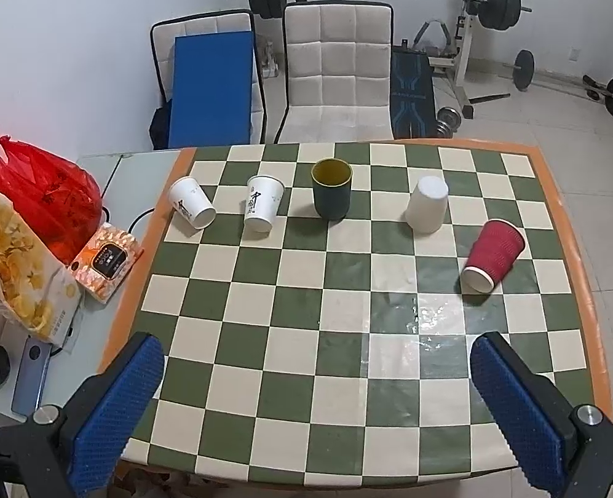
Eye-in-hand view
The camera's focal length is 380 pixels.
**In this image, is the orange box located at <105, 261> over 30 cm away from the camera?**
Yes

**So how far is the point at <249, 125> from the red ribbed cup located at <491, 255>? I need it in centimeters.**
roughly 92.0 cm

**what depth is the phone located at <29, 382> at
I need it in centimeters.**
Depth: 53.3 cm.

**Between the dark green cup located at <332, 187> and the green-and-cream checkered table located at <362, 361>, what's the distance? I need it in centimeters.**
Looks like 28.3 cm.

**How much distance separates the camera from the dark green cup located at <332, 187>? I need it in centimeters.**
Roughly 61.8 cm.

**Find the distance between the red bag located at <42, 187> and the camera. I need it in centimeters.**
Looks like 59.2 cm.

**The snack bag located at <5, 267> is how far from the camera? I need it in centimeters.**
Looks like 44.7 cm.

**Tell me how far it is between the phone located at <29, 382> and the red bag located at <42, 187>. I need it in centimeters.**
Estimated: 37.3 cm.

